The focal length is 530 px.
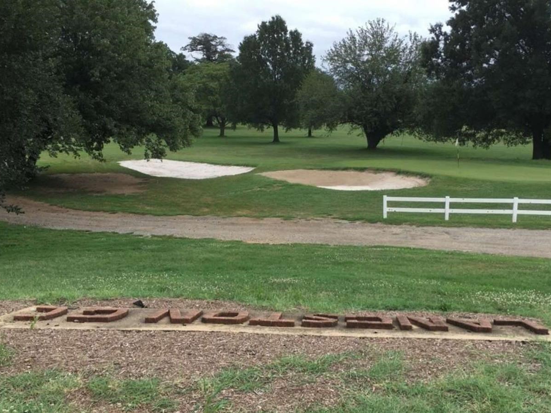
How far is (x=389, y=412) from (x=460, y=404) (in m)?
0.46

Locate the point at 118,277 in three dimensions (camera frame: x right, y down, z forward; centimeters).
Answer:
(-275, 126, 961)

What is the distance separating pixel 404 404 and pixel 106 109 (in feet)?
77.6

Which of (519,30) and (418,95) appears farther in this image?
(418,95)

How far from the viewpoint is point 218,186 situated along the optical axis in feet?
94.8

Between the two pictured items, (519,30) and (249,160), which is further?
(249,160)

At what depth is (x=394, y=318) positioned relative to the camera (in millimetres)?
5222

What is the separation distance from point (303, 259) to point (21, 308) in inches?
292

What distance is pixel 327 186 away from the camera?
26840 mm

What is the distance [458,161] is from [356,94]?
542 inches

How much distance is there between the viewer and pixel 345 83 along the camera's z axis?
48.4m

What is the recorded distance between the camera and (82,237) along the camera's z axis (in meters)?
16.9

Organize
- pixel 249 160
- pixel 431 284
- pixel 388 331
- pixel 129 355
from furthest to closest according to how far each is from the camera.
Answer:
pixel 249 160, pixel 431 284, pixel 388 331, pixel 129 355

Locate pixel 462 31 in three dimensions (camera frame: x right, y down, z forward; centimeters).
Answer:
(1351, -1265, 3791)

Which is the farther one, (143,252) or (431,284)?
(143,252)

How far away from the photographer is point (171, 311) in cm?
528

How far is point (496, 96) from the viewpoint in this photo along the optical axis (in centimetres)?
3453

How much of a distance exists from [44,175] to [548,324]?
3185cm

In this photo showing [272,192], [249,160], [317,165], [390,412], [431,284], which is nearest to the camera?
[390,412]

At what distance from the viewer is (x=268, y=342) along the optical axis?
4285 millimetres

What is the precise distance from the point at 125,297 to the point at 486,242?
11.7m

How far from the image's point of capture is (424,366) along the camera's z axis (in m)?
3.72

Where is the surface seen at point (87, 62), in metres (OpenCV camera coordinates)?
(-8.20, -6.30, 23.89)
